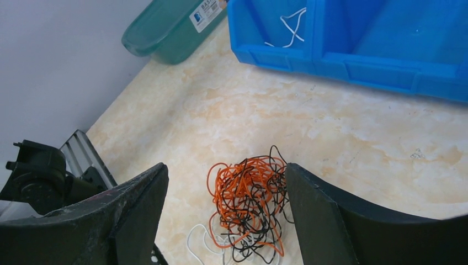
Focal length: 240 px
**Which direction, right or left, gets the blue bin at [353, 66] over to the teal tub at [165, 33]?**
left

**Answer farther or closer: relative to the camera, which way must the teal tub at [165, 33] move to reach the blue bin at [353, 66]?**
closer

